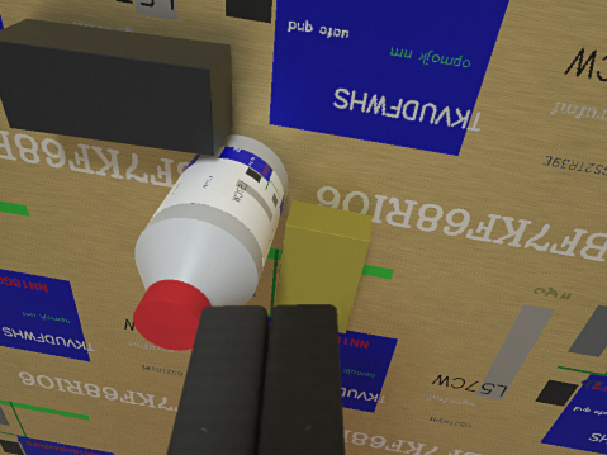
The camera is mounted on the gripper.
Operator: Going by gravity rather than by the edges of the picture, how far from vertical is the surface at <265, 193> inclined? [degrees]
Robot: approximately 0 deg
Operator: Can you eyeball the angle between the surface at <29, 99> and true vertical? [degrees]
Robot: approximately 90 deg
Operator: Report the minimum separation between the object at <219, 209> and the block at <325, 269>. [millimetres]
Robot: approximately 4 millimeters
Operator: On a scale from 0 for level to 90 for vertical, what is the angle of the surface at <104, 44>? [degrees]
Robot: approximately 90 deg
